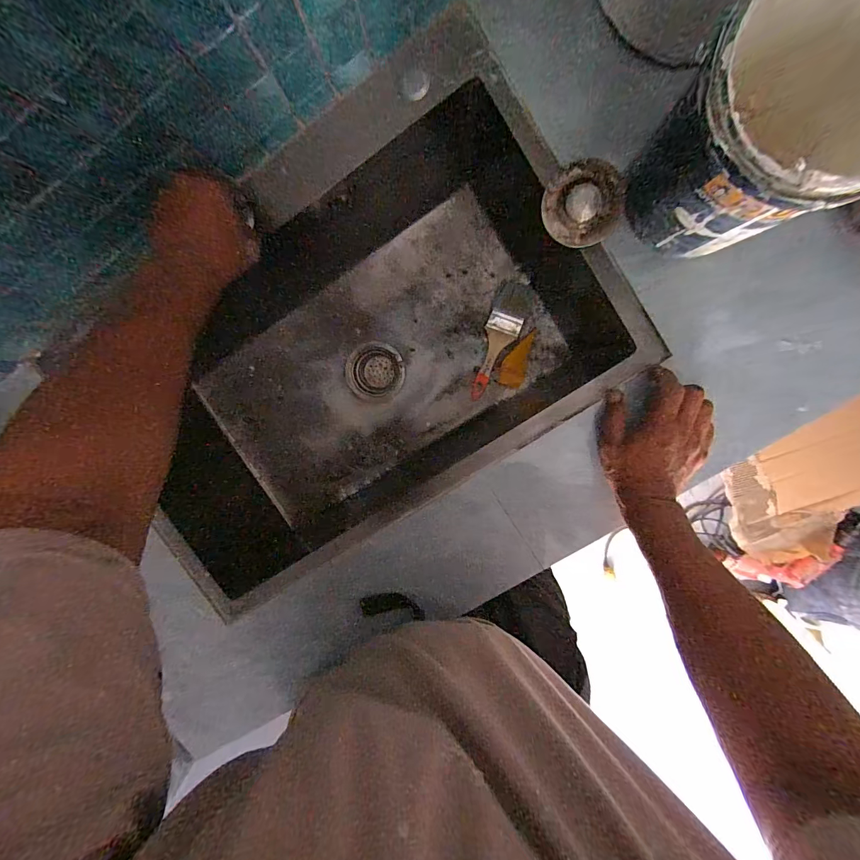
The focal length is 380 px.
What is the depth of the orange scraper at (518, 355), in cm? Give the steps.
Edges: (532, 329), (512, 389)
Real size ≈ 10.6 cm
Size in pixels = √((532 - 512)² + (389 - 329)²) = 63 px
Distance from the camera = focal length × real size / size in pixels = 380 × 10.6 / 63 = 63.9 cm
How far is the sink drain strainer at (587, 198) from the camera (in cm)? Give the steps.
Edges: (582, 159), (582, 249)
Real size ≈ 9.6 cm
Size in pixels = 249 - 159 = 90 px
Distance from the camera = focal length × real size / size in pixels = 380 × 9.6 / 90 = 40.5 cm
